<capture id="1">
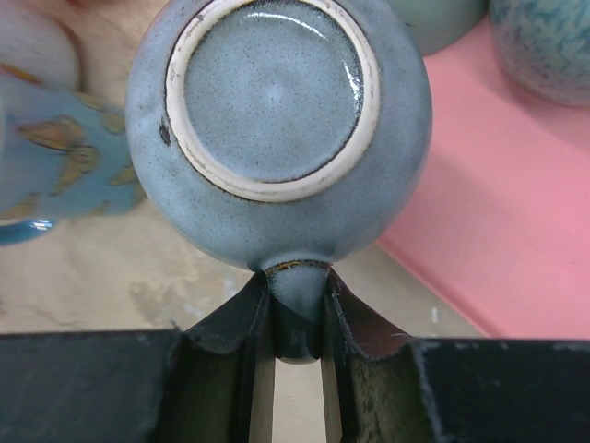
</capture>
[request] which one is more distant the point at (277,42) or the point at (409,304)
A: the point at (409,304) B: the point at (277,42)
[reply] A: the point at (409,304)
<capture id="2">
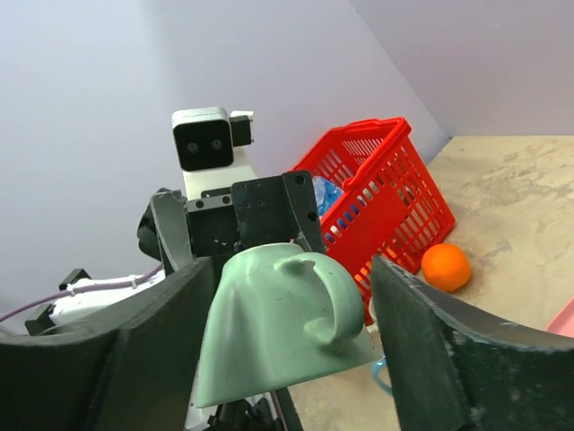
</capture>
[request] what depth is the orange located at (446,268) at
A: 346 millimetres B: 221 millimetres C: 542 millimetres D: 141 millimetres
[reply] C: 542 millimetres
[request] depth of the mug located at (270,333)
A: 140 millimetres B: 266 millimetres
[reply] A: 140 millimetres
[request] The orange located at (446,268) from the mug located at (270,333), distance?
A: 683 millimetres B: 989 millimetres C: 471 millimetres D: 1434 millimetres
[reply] C: 471 millimetres
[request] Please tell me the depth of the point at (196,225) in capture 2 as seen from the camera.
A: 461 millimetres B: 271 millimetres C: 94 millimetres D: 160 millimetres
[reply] B: 271 millimetres
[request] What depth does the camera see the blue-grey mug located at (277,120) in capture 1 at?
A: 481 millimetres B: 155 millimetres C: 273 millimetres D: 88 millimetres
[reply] D: 88 millimetres
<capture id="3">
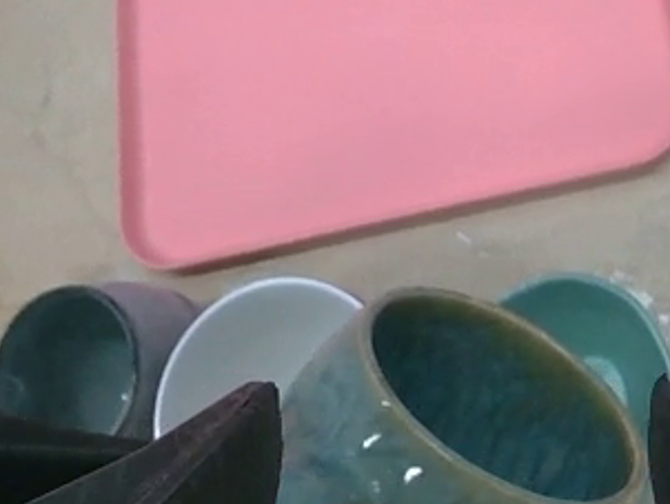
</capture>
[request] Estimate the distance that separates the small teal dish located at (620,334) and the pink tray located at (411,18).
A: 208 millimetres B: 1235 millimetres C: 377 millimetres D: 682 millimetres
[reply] A: 208 millimetres
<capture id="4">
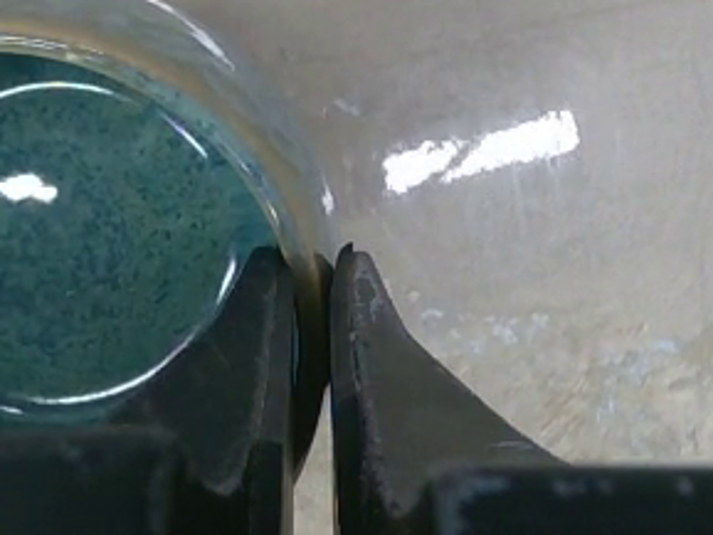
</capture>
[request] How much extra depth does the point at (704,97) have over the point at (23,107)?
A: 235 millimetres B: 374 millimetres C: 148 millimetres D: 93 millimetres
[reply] D: 93 millimetres
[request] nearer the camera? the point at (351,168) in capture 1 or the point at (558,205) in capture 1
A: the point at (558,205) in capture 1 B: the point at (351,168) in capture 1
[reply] B: the point at (351,168) in capture 1
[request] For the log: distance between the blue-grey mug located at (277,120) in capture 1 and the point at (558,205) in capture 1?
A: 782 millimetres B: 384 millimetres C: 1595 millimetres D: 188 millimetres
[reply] D: 188 millimetres
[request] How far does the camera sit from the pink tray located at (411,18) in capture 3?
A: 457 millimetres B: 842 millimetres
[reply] A: 457 millimetres
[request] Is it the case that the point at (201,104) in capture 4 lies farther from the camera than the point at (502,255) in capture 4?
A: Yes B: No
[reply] B: No
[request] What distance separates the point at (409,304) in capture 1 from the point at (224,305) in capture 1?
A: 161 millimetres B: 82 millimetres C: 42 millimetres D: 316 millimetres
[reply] A: 161 millimetres
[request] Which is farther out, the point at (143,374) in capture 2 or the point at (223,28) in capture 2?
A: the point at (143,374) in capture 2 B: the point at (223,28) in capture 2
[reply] B: the point at (223,28) in capture 2
